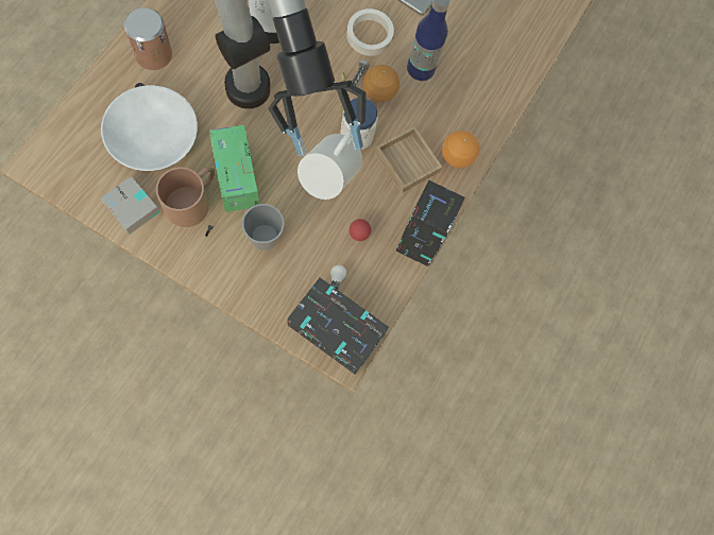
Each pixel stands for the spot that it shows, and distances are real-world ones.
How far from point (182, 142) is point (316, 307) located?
0.430 m

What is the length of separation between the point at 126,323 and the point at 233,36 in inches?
47.71

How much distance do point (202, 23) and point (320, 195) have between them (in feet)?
1.819

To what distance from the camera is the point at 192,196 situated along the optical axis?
4.704ft

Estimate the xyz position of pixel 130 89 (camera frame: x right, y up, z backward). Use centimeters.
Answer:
(-43.7, 34.3, -144.1)

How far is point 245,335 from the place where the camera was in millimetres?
2279

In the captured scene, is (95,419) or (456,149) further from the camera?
(95,419)

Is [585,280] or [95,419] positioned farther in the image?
[585,280]

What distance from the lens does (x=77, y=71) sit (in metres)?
2.481

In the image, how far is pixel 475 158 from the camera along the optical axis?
146.1cm

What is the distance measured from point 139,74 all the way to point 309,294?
58.3cm

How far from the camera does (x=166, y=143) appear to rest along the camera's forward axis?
1460 mm

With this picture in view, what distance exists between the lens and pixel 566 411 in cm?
229.3

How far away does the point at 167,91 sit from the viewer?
145.1 cm

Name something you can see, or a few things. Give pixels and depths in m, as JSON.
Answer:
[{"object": "mug", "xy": [184, 194], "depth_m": 1.434}, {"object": "bowl", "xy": [149, 127], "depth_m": 1.467}]

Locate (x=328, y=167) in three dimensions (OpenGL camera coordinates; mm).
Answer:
(-46, 163, -1206)

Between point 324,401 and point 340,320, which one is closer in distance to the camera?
point 340,320

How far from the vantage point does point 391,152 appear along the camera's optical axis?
1.495 m
